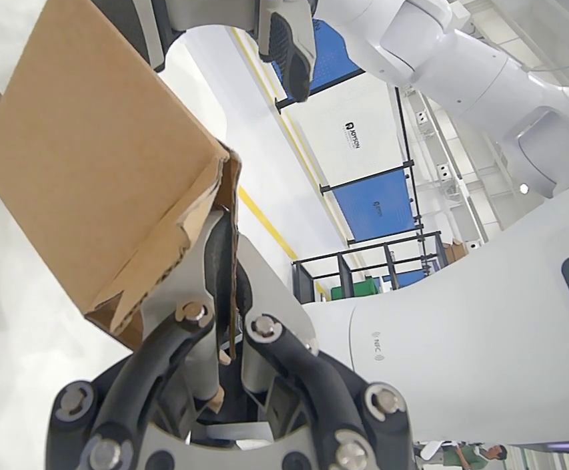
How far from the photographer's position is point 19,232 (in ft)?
0.688

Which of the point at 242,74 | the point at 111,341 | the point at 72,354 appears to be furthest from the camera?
the point at 242,74

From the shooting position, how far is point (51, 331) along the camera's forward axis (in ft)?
0.714

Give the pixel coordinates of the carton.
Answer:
[89, 151]

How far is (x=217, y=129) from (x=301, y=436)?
62.1cm

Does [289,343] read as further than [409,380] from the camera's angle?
No

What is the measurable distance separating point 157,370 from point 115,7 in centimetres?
16.1

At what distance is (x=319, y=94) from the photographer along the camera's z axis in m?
3.513

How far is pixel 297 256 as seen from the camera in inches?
111.33

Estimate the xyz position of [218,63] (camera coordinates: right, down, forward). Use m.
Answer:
(-0.482, -1.273, 2.318)

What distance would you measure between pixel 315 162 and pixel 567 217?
388.6 centimetres

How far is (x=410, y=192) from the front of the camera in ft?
14.861

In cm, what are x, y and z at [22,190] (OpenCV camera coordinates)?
(-11.1, -1.9, 11.8)

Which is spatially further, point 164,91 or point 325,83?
point 325,83

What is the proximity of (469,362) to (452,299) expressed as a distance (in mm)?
76

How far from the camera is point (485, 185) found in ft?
16.649

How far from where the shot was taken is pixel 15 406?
17.9 centimetres

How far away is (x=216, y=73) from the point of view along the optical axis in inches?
88.31
